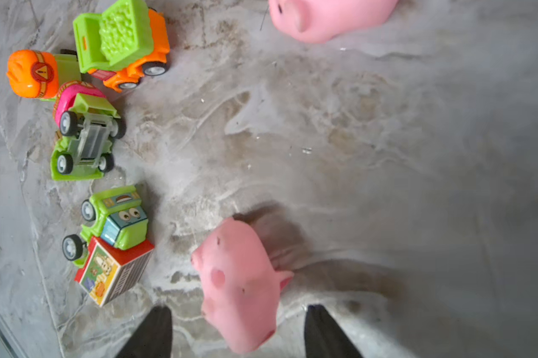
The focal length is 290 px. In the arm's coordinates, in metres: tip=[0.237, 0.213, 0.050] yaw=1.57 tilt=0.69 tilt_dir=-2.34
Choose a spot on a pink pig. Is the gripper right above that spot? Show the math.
Pink pig: pixel (237, 275)
Where the gripper would land: (256, 305)
Error right in the image ≈ -0.007 m
Error up in the image ≈ 0.009 m
Image right, in the arm's axes = (cos(yaw), sin(yaw)) = (cos(1.57), sin(1.57)) = (0.001, 1.000)
Image up, in the arm's axes = (-sin(yaw), cos(yaw)) = (-1.000, 0.001)
Move = error right × image right + error up × image up = -0.007 × (0.001, 1.000) + 0.009 × (-1.000, 0.001) = (-0.009, -0.007) m
Goal = tip + move = (0.237, 0.213) + (-0.009, -0.007) = (0.228, 0.206) m
Distance to move = √((-0.009)² + (-0.007)²) = 0.011 m
Lined up (within 0.02 m)? 0.011 < 0.02, so yes
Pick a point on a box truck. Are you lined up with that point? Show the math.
Box truck: pixel (110, 240)
Where the gripper would land: (256, 305)
Error right in the image ≈ -0.082 m
Error up in the image ≈ 0.010 m
Image right, in the arm's axes = (cos(yaw), sin(yaw)) = (cos(1.57), sin(1.57)) = (0.001, 1.000)
Image up, in the arm's axes = (-sin(yaw), cos(yaw)) = (-1.000, 0.001)
Move = error right × image right + error up × image up = -0.082 × (0.001, 1.000) + 0.010 × (-1.000, 0.001) = (-0.010, -0.082) m
Goal = tip + move = (0.237, 0.213) + (-0.010, -0.082) = (0.227, 0.131) m
Distance to move = √((-0.010)² + (-0.082)²) = 0.083 m
Lined up (within 0.02 m)? 0.083 ≥ 0.02, so no
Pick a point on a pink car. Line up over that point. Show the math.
Pink car: pixel (84, 130)
Where the gripper would land: (256, 305)
Error right in the image ≈ -0.105 m
Error up in the image ≈ 0.063 m
Image right, in the arm's axes = (cos(yaw), sin(yaw)) = (cos(1.57), sin(1.57)) = (0.001, 1.000)
Image up, in the arm's axes = (-sin(yaw), cos(yaw)) = (-1.000, 0.001)
Move = error right × image right + error up × image up = -0.105 × (0.001, 1.000) + 0.063 × (-1.000, 0.001) = (-0.063, -0.105) m
Goal = tip + move = (0.237, 0.213) + (-0.063, -0.105) = (0.174, 0.108) m
Distance to move = √((-0.063)² + (-0.105)²) = 0.122 m
Lined up to begin with (within 0.02 m)? 0.122 ≥ 0.02, so no
